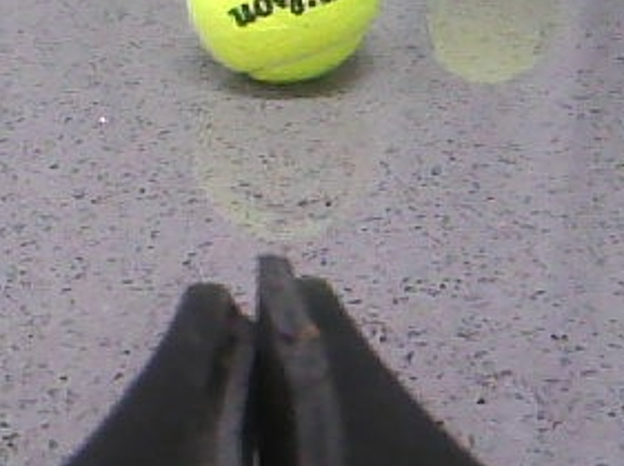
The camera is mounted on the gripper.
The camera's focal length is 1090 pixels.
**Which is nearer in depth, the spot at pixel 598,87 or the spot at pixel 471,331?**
The spot at pixel 471,331.

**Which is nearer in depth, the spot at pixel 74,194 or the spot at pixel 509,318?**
The spot at pixel 509,318.

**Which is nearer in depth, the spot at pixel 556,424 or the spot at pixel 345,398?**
The spot at pixel 345,398.

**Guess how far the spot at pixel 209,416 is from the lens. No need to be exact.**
About 9 cm.

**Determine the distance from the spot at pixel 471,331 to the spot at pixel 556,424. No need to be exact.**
About 3 cm.

